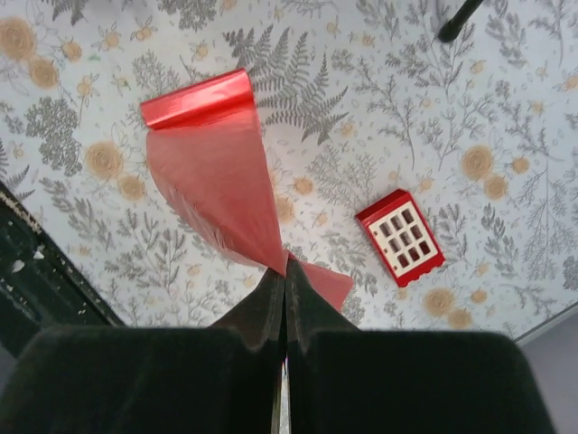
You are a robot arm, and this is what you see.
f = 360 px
From the camera, how far is point [39, 237] in mm? Approx. 416 millimetres
From the camera, how far is point [564, 136] in mm? Approx. 422 millimetres
From the camera, how far is point [155, 322] in mm? Approx. 444 millimetres
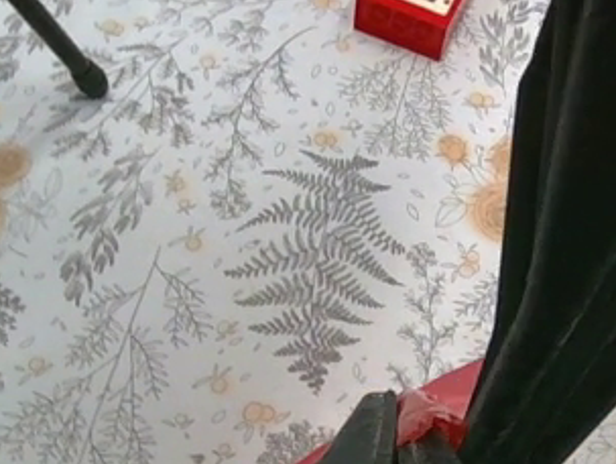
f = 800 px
From the camera, how far is point [179, 151] in mm? Approx. 509 millimetres
From the camera, how far is point [275, 428] in mm? Approx. 420 millimetres
From the camera, how far is point [169, 98] in mm? Approx. 529 millimetres
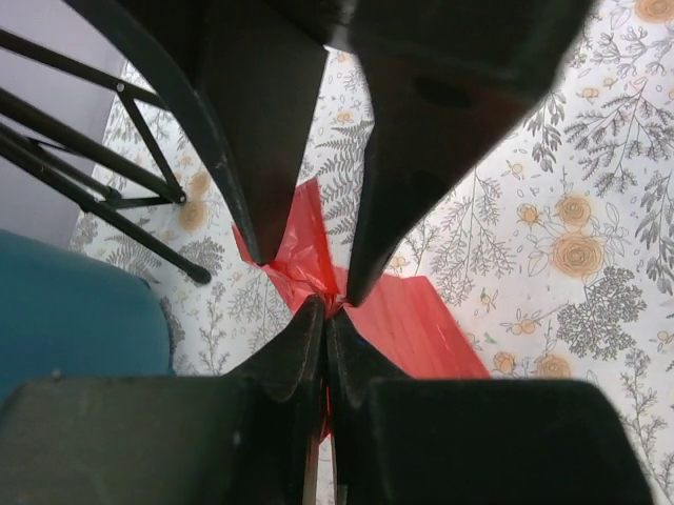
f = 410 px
From the camera, how far is point [133, 18] in mm? Approx. 68 millimetres
From the camera, how far is point [165, 115] in mm? Approx. 544 millimetres
From the camera, how far is point [144, 49] in mm? Approx. 78 millimetres
